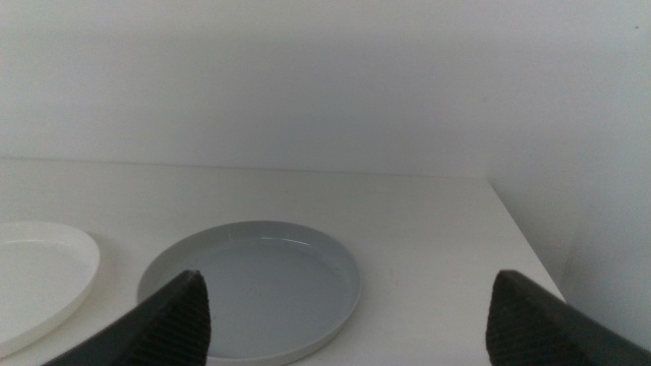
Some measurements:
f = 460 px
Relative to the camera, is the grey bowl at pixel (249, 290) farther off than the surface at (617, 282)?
No
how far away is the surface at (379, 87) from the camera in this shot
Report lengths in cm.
Roughly 60.4 centimeters
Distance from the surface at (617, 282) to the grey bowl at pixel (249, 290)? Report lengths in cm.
Roughly 46.1 centimeters
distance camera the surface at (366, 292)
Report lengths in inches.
Roughly 16.2 inches
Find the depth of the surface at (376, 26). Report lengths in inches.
Roughly 22.5 inches
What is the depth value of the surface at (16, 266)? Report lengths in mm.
Roughly 424 millimeters
